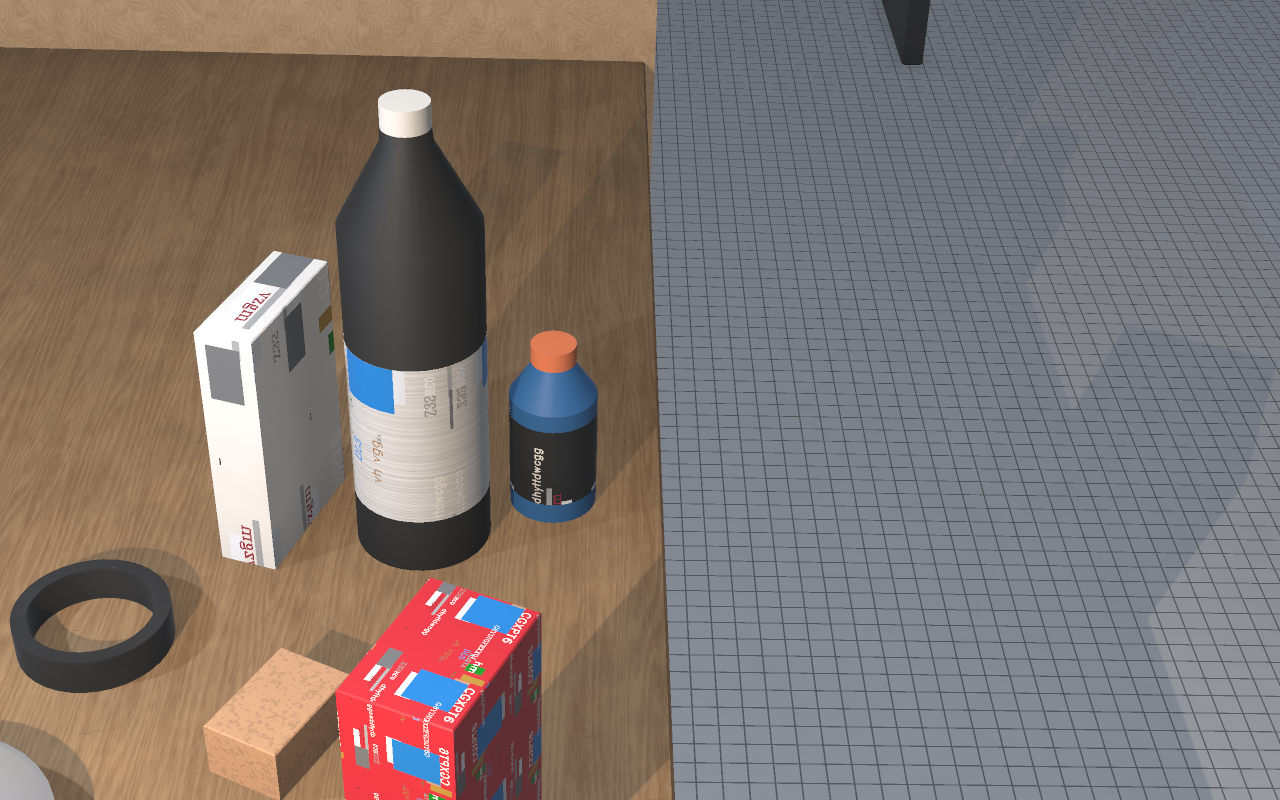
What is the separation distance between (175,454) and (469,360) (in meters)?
0.28

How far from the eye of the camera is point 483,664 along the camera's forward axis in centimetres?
85.7

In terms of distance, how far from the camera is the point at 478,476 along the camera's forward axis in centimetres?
115.9

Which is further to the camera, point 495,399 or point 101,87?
point 101,87

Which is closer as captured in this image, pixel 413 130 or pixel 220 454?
pixel 413 130

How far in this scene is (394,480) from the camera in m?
1.13

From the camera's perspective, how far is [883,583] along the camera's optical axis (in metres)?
2.14

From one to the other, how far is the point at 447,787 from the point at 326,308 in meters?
0.41

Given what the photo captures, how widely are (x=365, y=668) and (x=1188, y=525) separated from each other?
1.61 metres

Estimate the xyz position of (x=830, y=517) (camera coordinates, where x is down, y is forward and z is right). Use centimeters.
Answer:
(14.5, 223.6, 23.4)

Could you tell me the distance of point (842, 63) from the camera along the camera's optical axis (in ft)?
10.96

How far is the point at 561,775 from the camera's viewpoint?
1.03m

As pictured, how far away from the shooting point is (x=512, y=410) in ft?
3.89

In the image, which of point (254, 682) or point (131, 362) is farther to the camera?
point (131, 362)

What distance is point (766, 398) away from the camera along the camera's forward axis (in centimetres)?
244.4

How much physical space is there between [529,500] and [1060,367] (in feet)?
4.84

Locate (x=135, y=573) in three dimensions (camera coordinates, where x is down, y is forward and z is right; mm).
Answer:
(108, 1126, -313)
